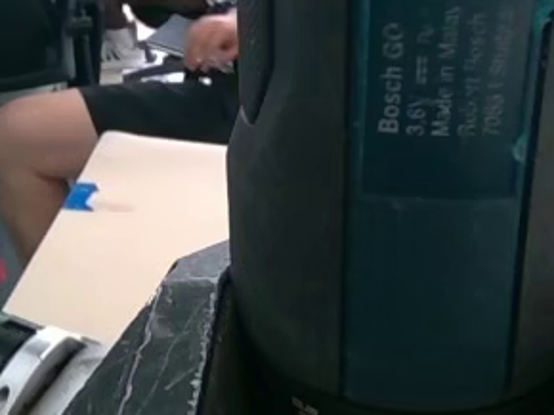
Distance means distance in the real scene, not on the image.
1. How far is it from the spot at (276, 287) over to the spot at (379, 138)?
1.8 cm
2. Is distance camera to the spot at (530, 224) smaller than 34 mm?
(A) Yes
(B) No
(B) No
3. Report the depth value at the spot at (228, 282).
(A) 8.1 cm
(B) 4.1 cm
(A) 8.1 cm
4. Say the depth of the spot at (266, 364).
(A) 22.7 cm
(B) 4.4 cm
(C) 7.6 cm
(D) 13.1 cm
(C) 7.6 cm
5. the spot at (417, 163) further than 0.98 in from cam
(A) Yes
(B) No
(A) Yes
